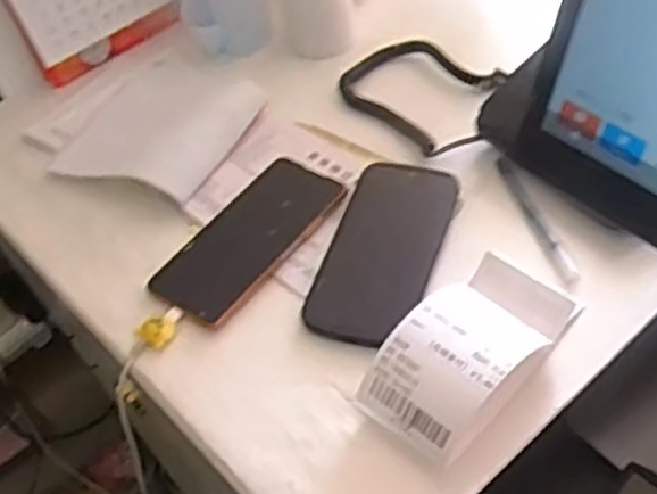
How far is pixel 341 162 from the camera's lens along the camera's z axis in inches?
27.47

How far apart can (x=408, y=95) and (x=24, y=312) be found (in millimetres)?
538

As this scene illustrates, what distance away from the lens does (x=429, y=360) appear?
49.7cm

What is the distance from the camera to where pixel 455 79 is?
748 millimetres

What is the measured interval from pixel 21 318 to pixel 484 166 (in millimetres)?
600

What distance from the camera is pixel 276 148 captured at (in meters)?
0.71

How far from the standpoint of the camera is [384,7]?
834 mm

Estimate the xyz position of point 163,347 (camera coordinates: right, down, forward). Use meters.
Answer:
(-0.119, 0.075, 0.594)

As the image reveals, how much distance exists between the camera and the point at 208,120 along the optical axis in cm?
73.6

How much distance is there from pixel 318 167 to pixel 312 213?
0.188 feet

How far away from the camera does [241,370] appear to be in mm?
574

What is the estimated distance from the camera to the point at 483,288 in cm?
56.7

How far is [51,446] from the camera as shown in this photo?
111.2cm

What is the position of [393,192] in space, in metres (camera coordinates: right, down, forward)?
(0.054, -0.041, 0.642)

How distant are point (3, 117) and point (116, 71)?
0.372ft

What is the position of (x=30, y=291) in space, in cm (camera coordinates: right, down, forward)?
(-34.5, 5.6, 97.4)
